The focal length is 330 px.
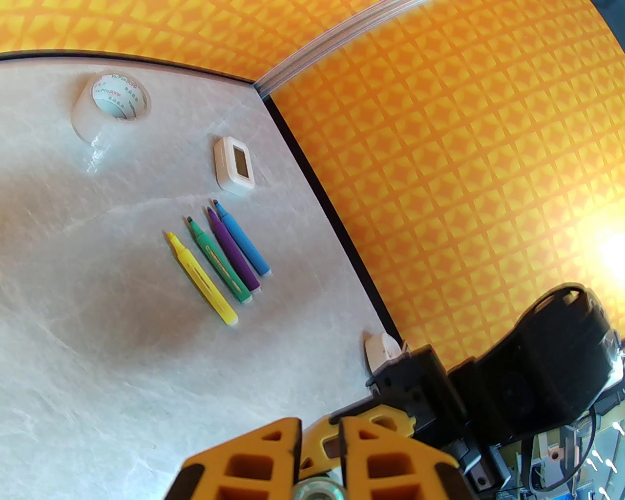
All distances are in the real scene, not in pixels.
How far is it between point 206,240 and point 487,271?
0.601m

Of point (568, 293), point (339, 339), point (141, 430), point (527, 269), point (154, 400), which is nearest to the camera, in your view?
point (568, 293)

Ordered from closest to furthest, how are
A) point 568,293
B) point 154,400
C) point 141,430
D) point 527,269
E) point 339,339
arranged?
point 568,293, point 141,430, point 154,400, point 339,339, point 527,269

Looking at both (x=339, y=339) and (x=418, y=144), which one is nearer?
(x=339, y=339)

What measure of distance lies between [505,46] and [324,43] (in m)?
0.413

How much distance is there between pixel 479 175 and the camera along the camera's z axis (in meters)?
0.611

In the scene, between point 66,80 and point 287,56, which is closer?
point 66,80

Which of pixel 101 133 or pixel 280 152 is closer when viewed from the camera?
pixel 101 133

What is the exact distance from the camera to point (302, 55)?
2.084 ft

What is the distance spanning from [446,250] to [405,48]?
465 millimetres

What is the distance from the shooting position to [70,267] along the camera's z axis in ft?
0.729

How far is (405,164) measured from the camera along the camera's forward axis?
668mm

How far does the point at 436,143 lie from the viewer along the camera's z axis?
62.7 centimetres

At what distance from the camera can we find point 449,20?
1.671 ft

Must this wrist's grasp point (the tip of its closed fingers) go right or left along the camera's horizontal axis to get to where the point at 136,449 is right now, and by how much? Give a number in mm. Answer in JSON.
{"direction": "left", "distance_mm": 140}

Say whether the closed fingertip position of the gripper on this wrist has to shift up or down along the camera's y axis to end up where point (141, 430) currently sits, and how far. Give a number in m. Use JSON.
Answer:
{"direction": "down", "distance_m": 0.096}

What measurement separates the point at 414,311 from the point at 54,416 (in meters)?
0.747

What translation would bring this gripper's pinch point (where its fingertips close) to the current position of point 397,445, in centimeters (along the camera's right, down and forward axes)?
(2.7, -0.1, -2.2)

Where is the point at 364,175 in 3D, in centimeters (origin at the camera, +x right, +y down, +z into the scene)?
(11.9, -19.5, 71.1)

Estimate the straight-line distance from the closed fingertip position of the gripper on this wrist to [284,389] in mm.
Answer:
317

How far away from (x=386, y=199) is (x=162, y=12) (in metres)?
0.589

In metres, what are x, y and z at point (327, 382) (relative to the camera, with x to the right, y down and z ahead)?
(0.024, 0.177, 0.465)

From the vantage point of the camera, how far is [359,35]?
60.1cm

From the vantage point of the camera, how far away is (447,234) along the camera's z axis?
2.224 feet

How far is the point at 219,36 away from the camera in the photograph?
17.85 inches

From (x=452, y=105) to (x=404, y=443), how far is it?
69.5 centimetres

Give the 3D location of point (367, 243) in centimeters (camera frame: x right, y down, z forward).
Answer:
(13.2, -4.3, 75.8)
